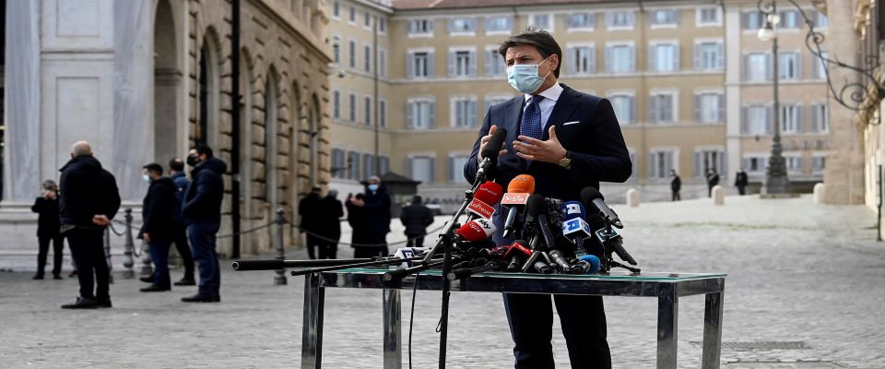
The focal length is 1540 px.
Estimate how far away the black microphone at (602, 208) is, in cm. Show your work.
Opposite edges: (585, 187), (620, 229)
Real span parallel to the image plane: about 19.4 cm
Span in the image = sqrt((620 - 585)^2 + (229 - 187)^2) = 55 px
Depth = focal length * real span / span in the image = 1540 * 19.4 / 55 = 543.2 cm
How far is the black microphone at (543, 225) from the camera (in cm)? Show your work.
Opposite edges: (536, 194), (546, 247)
Real span parallel to the image plane: about 18.8 cm
Span in the image = sqrt((546 - 536)^2 + (247 - 194)^2) = 54 px
Depth = focal length * real span / span in the image = 1540 * 18.8 / 54 = 536.1 cm
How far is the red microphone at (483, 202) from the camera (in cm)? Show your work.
Opposite edges: (494, 182), (478, 215)
Real span parallel to the image plane: about 12.9 cm
Span in the image = sqrt((494 - 478)^2 + (215 - 182)^2) = 37 px
Depth = focal length * real span / span in the image = 1540 * 12.9 / 37 = 536.9 cm
